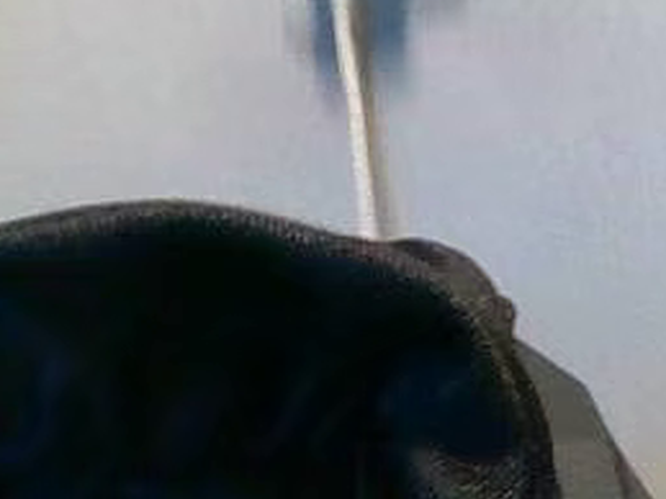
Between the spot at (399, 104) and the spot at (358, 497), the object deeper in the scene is the spot at (399, 104).
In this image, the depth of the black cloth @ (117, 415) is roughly 9 centimeters.
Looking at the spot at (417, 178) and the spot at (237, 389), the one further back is the spot at (417, 178).
